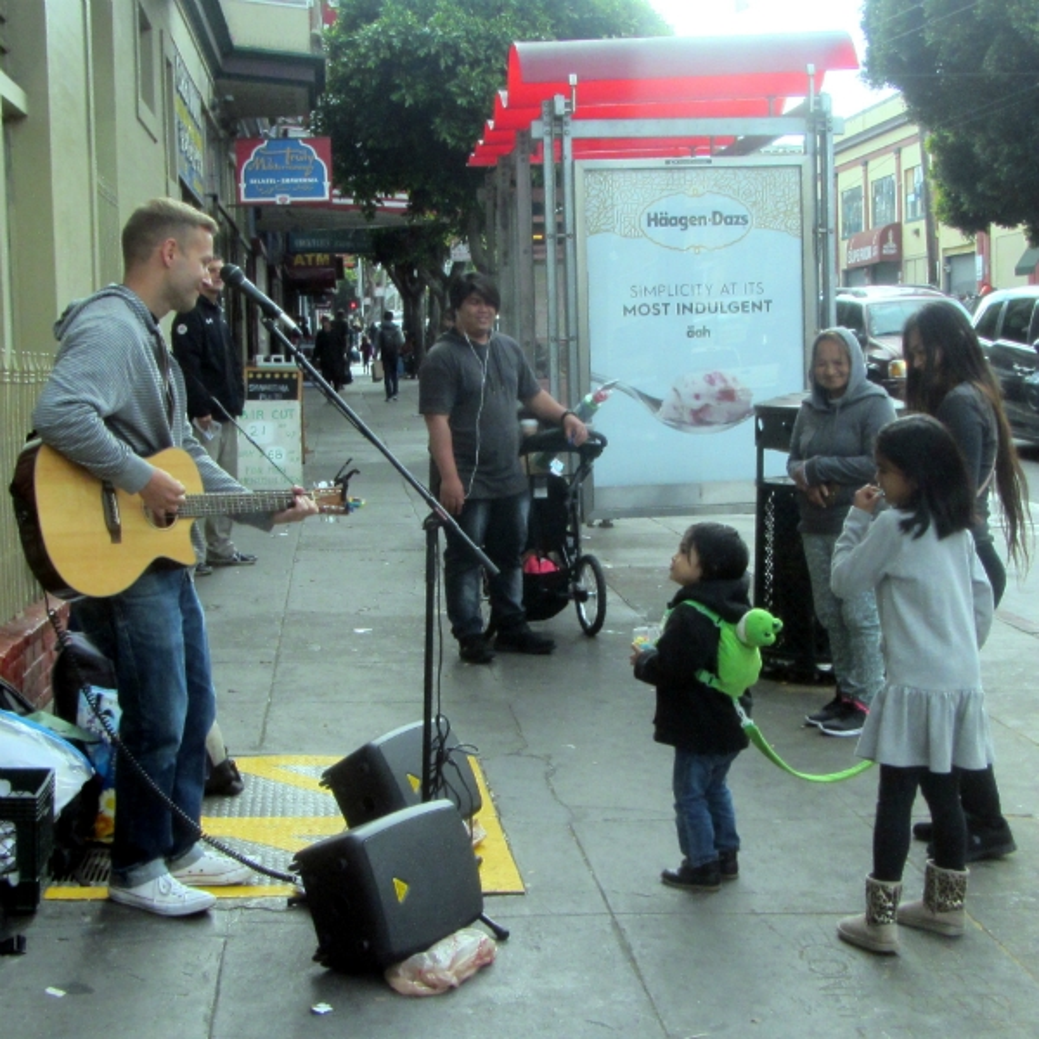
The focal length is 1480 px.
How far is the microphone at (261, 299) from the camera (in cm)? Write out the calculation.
Edges: (223, 267), (301, 331)
True span across the view ≈ 30.0 cm
Apparent span = sqrt((301 - 223)^2 + (331 - 267)^2) = 101 px
Depth = focal length * true span / apparent span = 1480 * 30.0 / 101 = 439.6 cm
